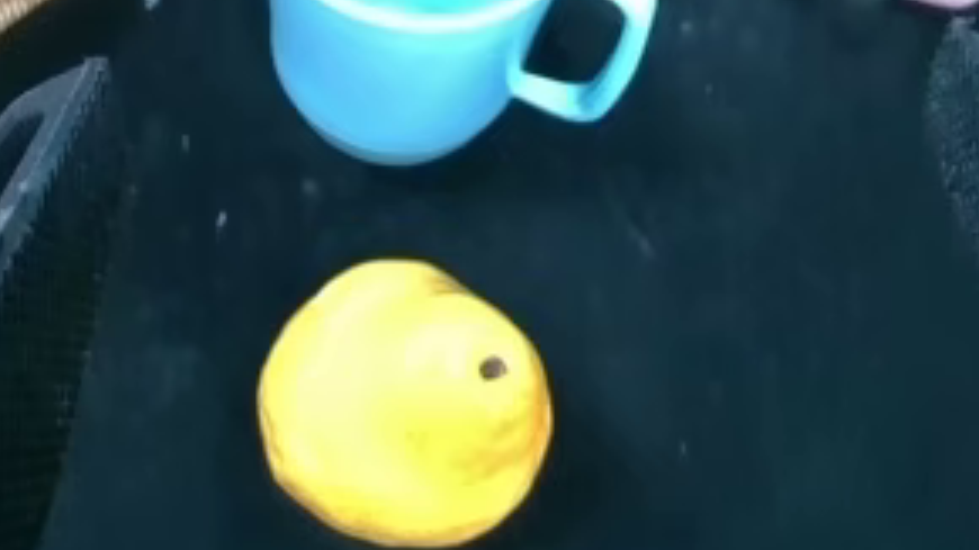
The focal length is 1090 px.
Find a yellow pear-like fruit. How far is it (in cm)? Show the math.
Pixel: (403, 389)
Endpoints: (284, 328), (525, 495)
Size in the image = sqrt((525 - 284)**2 + (495 - 328)**2) = 293 px
Real size ~ 7.0 cm
Distance = focal length * real size / size in the image = 1090 * 7.0 / 293 = 26.0 cm
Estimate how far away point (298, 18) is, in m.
0.277
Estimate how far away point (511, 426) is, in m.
0.232
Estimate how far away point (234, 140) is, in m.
0.335
